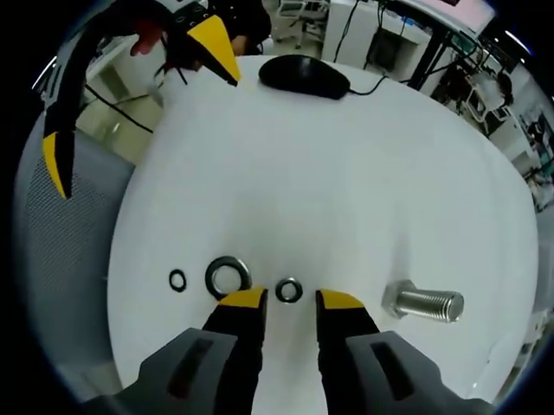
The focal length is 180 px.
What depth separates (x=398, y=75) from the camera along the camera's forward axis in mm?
1174

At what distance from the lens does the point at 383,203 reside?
0.144 m

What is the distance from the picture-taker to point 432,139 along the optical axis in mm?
171

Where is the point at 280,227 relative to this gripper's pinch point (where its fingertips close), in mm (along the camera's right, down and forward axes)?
(-7, -49, 12)

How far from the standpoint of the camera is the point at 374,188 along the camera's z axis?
14.8 centimetres

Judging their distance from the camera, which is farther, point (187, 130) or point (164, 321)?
point (187, 130)

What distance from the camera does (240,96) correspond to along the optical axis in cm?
18.3

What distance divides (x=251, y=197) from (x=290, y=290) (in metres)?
0.078

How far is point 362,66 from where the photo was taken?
1.144 meters

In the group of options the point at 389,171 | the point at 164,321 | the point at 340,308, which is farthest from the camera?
the point at 389,171

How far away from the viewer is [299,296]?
123mm

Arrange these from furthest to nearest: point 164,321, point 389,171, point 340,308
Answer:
1. point 389,171
2. point 164,321
3. point 340,308

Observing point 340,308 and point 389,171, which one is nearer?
point 340,308

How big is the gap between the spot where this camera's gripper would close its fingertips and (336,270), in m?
0.039

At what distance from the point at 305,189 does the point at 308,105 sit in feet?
0.344

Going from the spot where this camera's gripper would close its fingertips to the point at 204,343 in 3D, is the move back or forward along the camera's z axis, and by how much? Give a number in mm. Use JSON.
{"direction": "back", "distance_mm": 75}

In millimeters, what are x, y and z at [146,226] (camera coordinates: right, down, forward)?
(-129, 15, 137)

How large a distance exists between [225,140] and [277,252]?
116 millimetres

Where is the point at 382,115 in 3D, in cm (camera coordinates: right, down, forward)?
(11.9, -11.6, 17.7)

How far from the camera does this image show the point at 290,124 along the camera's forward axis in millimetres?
168

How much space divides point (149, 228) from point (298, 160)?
151mm

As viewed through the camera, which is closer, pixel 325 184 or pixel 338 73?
pixel 325 184

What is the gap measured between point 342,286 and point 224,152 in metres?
0.152

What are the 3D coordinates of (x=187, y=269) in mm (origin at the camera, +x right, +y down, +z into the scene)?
(-77, 47, 127)

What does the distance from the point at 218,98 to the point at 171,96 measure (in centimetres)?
52.6

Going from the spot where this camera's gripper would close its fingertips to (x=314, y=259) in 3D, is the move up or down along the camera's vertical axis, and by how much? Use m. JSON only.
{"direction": "up", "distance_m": 0.026}

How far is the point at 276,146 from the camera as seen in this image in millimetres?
159
